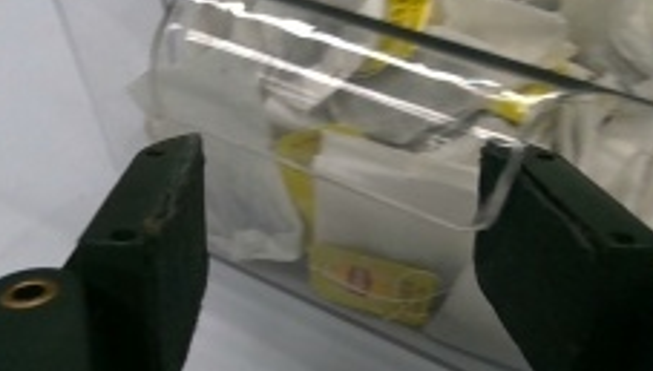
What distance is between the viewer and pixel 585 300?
76mm

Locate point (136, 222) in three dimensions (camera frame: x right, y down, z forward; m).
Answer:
(-0.023, 0.004, 0.074)

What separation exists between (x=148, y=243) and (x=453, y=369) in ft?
0.41

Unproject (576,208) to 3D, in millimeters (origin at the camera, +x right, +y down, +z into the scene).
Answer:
(31, 3, 81)

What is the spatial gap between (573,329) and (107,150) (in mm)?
181

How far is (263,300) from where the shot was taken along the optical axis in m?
0.18

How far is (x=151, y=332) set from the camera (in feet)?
0.24

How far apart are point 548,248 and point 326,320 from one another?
0.11 m

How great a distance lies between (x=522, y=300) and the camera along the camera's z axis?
90mm

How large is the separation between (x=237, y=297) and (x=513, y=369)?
7.8cm

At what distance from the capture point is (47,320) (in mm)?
62

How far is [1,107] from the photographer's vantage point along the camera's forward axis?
233 mm

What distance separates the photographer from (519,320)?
91mm

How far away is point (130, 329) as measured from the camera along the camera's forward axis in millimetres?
72

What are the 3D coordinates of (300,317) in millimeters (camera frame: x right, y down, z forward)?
(-8, 38, 182)

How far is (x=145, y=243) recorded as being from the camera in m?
0.07
